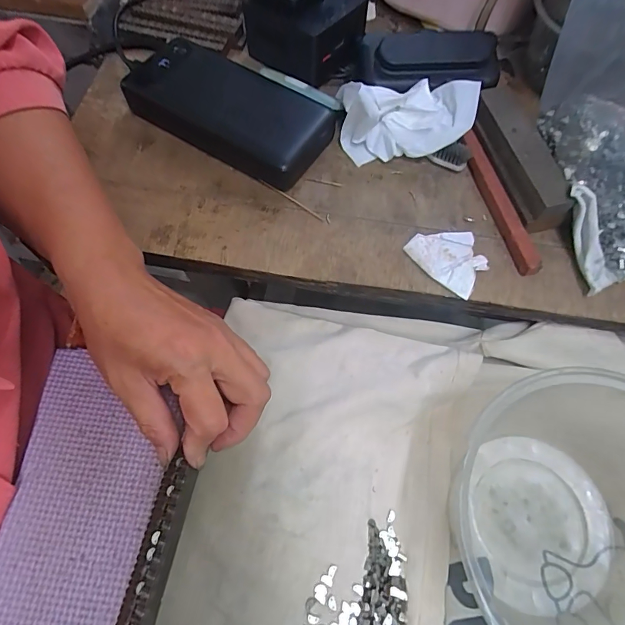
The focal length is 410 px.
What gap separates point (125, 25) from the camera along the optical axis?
358mm

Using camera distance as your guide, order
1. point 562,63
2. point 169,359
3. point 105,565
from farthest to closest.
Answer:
point 562,63, point 105,565, point 169,359

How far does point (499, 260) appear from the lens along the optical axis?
11.16 inches

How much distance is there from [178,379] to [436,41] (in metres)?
0.296

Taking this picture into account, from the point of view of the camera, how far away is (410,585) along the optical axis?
0.232 metres

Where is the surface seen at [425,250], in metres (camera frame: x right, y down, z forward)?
(0.076, -0.042, 0.277)

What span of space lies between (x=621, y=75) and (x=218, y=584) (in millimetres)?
391

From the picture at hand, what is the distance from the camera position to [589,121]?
0.292m

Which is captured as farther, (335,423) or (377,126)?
(377,126)

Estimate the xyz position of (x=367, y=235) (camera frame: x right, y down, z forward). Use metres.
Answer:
(0.039, -0.055, 0.289)

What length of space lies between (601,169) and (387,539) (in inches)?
11.38

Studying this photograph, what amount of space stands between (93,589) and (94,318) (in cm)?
15.0

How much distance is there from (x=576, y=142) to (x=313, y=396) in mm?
260

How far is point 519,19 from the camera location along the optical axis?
0.360 m

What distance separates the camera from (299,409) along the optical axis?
0.259 m

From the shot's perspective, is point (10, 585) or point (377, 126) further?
point (377, 126)

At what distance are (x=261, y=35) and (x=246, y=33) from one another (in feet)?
0.099

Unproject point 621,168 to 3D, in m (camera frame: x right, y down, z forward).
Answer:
(0.223, -0.104, 0.294)

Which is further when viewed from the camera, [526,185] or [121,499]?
[526,185]

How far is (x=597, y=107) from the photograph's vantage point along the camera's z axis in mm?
285

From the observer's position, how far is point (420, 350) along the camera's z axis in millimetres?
276

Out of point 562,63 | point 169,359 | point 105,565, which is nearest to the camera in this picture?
point 169,359

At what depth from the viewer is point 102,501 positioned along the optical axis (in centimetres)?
24.3
